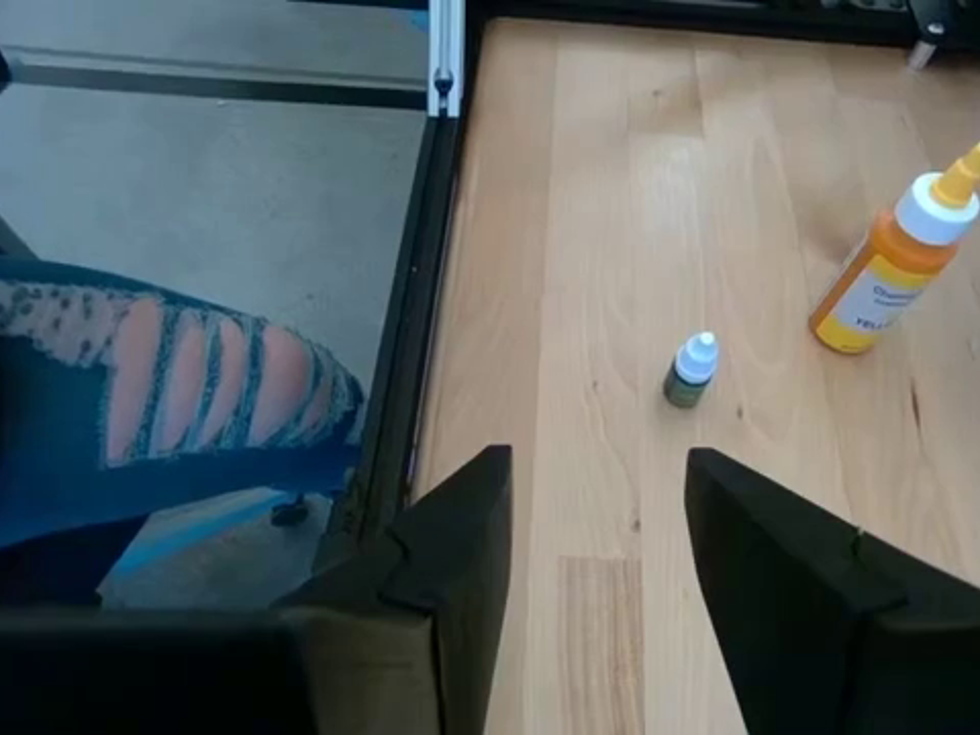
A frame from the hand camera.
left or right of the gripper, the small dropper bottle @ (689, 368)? right
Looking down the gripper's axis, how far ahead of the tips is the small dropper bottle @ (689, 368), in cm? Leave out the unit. 17.5
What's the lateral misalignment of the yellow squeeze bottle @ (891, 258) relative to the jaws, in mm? 135 to the right
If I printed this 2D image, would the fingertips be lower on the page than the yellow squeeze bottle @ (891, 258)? yes
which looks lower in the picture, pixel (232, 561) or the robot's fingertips pixel (232, 561)
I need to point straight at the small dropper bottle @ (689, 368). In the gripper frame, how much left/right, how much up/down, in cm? 5.2 to the right, then 4.7 down
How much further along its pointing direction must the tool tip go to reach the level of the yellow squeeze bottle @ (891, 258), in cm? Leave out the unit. 18.1
